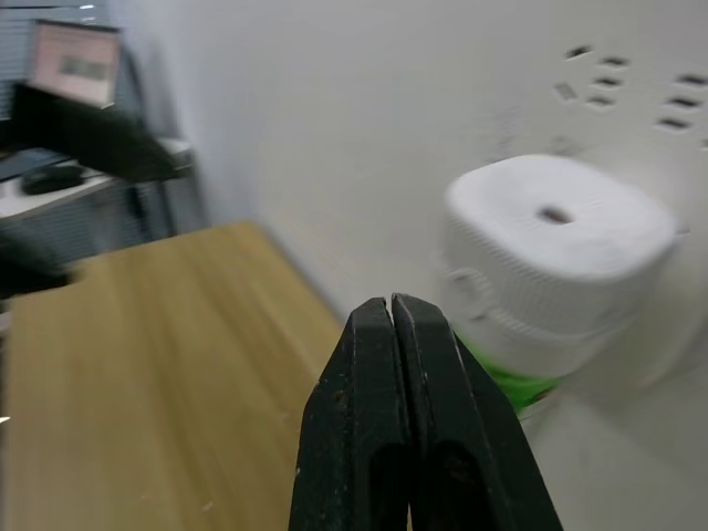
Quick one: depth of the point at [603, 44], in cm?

That's 13.5 cm.

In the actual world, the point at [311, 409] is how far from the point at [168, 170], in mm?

The distance is about 140 mm.

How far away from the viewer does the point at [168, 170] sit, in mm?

It's 173 mm away.

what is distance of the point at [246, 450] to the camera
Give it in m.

The depth is 0.326 m.

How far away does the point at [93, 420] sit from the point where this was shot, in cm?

That's 34.0 cm.

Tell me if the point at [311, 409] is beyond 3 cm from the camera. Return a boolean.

true

